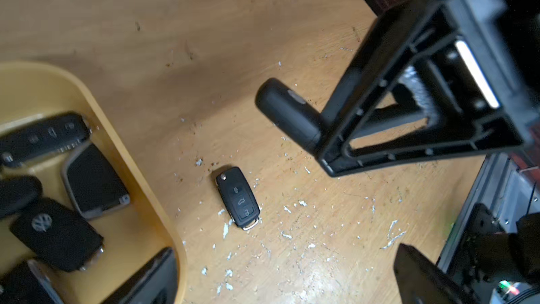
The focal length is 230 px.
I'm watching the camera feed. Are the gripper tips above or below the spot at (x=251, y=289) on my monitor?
Above.
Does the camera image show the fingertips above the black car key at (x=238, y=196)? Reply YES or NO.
NO.
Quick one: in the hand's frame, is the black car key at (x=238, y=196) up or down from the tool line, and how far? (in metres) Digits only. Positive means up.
-0.098
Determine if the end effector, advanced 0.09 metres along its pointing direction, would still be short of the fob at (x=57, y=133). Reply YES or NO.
YES.
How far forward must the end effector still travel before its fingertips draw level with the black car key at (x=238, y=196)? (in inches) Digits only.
5.5
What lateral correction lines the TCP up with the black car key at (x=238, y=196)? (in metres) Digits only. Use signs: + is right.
-0.052
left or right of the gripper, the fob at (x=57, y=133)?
left
